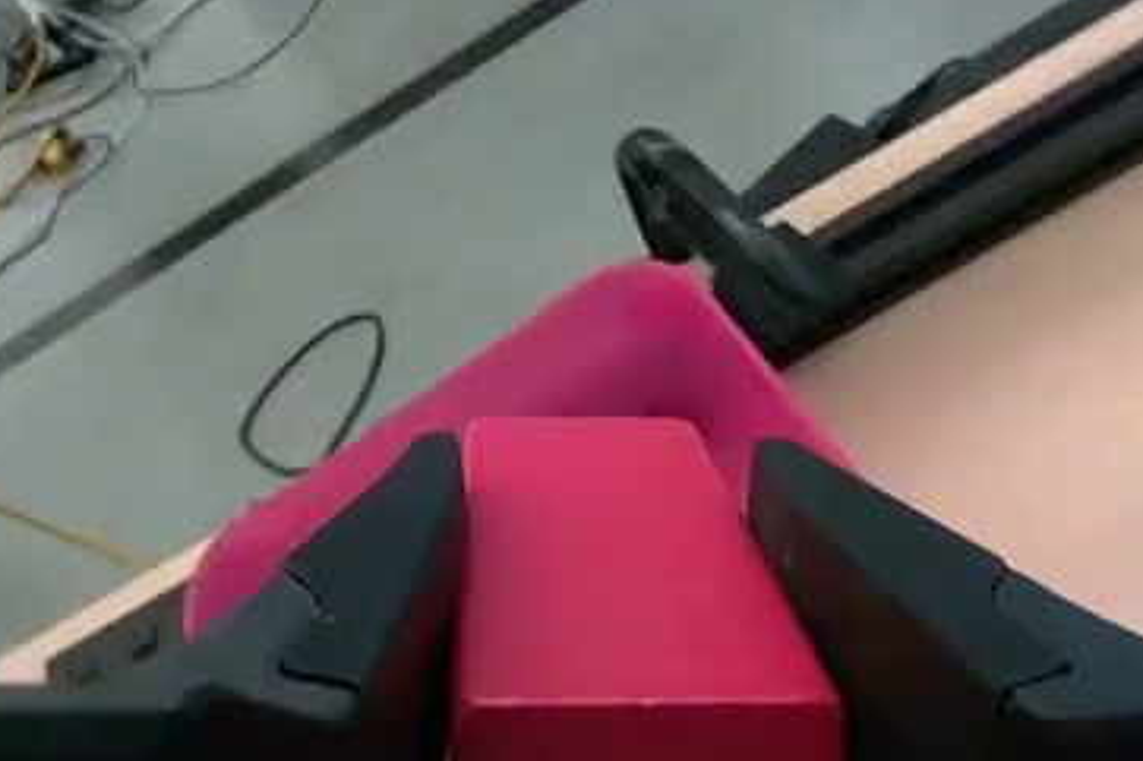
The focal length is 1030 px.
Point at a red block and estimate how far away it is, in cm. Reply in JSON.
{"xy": [648, 712], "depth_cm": 7.0}
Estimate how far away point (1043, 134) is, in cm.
26.3
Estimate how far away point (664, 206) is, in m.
0.28
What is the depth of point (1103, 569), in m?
0.21
